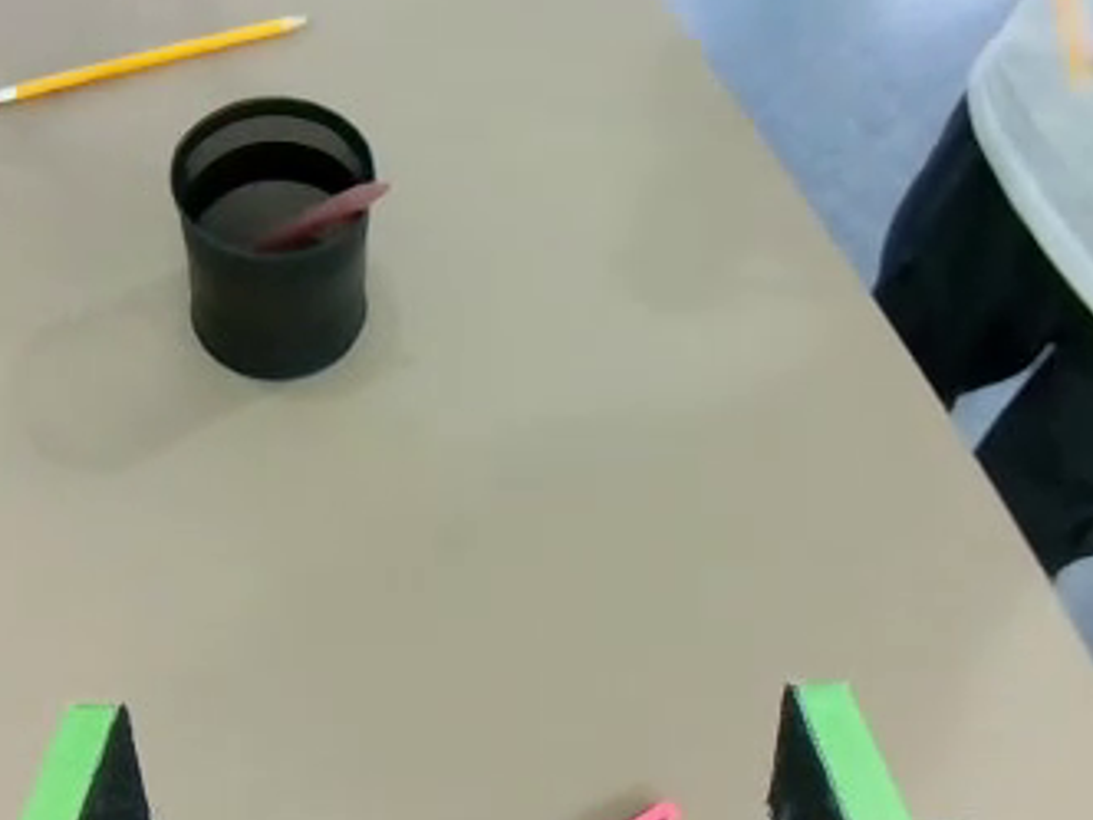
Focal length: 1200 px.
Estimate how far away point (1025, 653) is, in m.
0.504
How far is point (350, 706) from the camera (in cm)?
47.1
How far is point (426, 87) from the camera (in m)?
0.631
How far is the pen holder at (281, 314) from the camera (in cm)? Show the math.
Actual span ~ 12.1 cm
Edge pixels: (273, 100), (273, 377)
Apparent span = 377 - 100 = 277 px
Depth = focal length * actual span / apparent span = 1200 * 12.1 / 277 = 52.4 cm
